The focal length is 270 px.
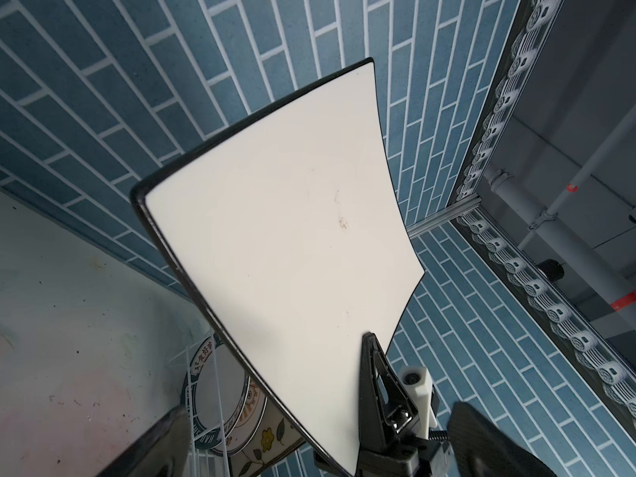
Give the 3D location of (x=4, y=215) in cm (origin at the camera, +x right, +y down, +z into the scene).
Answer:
(-39.8, -2.8, 34.5)

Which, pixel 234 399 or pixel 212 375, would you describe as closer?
pixel 234 399

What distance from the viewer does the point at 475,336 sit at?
736 millimetres

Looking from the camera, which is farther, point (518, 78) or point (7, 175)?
point (518, 78)

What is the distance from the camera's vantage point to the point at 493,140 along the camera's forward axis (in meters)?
0.754

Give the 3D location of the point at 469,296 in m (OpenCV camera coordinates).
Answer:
(0.459, 0.168, 0.794)

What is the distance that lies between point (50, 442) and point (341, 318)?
348 millimetres

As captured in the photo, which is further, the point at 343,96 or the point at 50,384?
the point at 50,384

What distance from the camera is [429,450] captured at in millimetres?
175

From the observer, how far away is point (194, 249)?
0.319ft

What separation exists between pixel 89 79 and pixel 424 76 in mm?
517

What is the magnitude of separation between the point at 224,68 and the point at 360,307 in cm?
36.1

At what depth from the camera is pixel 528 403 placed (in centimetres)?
63.4

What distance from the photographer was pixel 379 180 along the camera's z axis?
0.235 metres

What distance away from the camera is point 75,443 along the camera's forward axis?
0.953 feet

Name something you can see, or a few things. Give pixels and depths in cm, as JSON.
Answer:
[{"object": "lettered round plate", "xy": [212, 380], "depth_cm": 46.2}]

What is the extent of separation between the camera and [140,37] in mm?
332

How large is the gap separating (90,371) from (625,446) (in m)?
1.048
